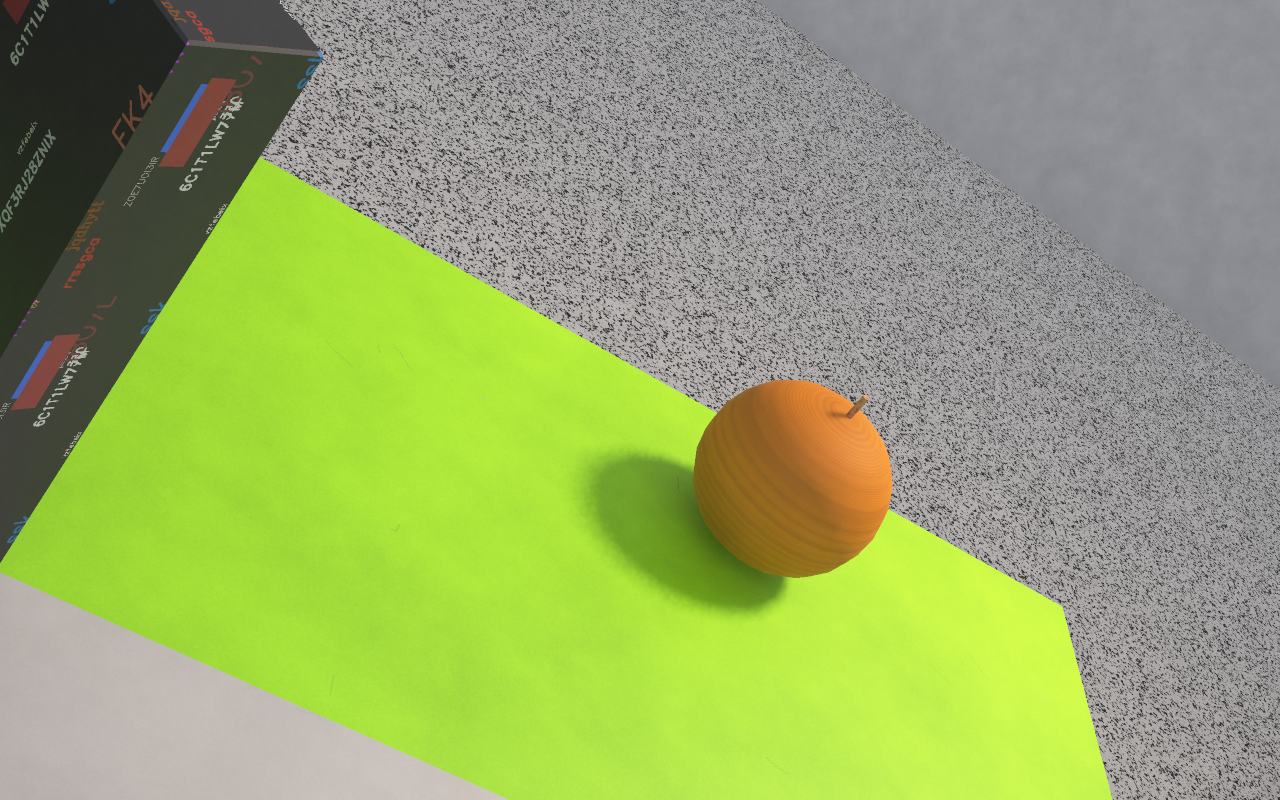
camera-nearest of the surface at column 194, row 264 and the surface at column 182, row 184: The surface at column 182, row 184.
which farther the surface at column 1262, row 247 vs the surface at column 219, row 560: The surface at column 1262, row 247.
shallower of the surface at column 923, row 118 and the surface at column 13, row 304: The surface at column 13, row 304.
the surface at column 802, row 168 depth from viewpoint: 120.0 in.
